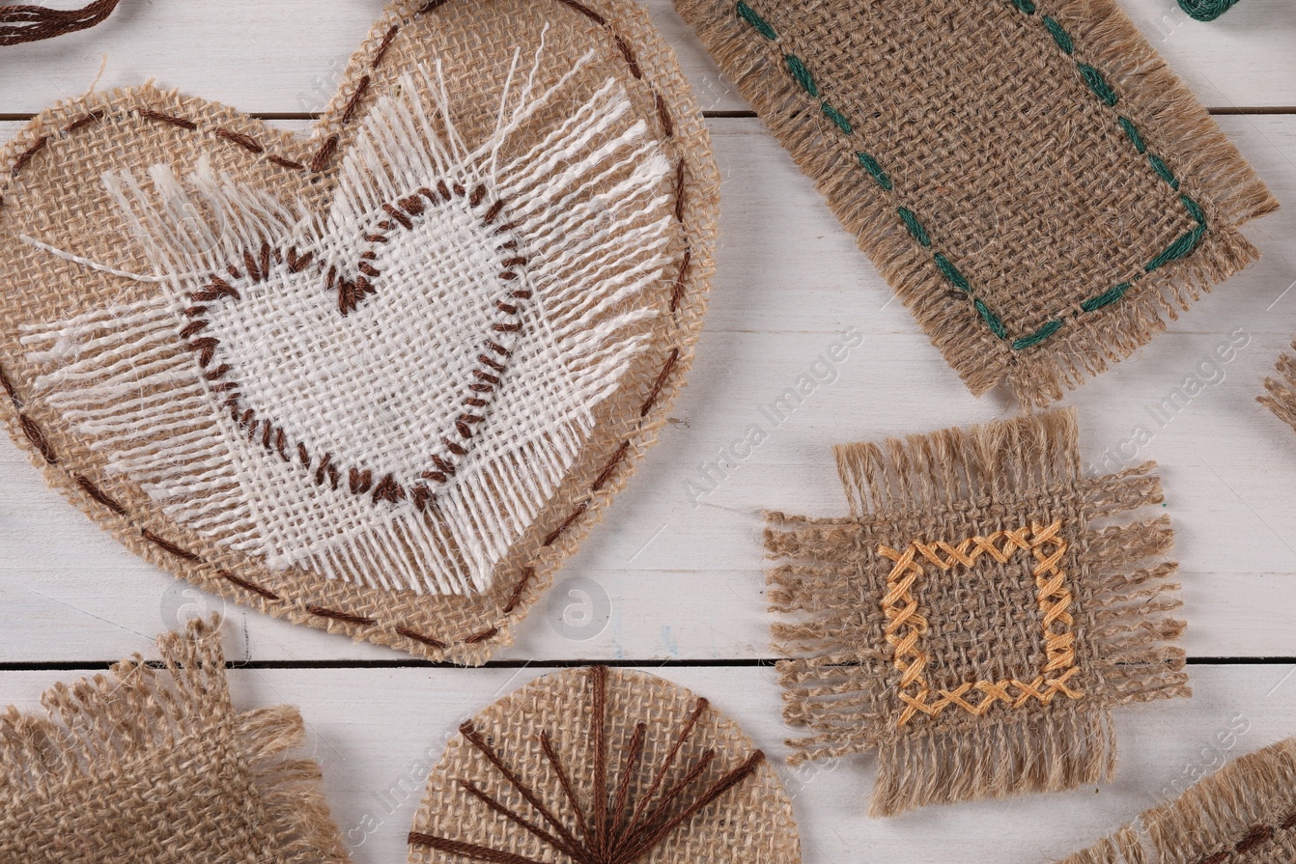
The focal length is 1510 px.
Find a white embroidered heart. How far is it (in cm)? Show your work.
Position in the image: (380, 337)
Opposite edges: (112, 458), (668, 208)
Span in the image = √((668 − 112)² + (458 − 208)²) = 610 px
Physical span ≈ 12.8 cm
Depth = focal length × physical span ÷ span in the image = 1510 × 12.8 ÷ 610 = 31.7 cm
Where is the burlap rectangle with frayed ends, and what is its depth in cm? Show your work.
Position in the image: (973, 614)
Opposite edges: (782, 682), (1171, 537)
Span in the image = √((1171 − 782)² + (682 − 537)²) = 415 px
Physical span ≈ 9.0 cm
Depth = focal length × physical span ÷ span in the image = 1510 × 9.0 ÷ 415 = 32.7 cm
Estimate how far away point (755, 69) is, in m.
0.327
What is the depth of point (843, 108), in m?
0.326
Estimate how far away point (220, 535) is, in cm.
31.9
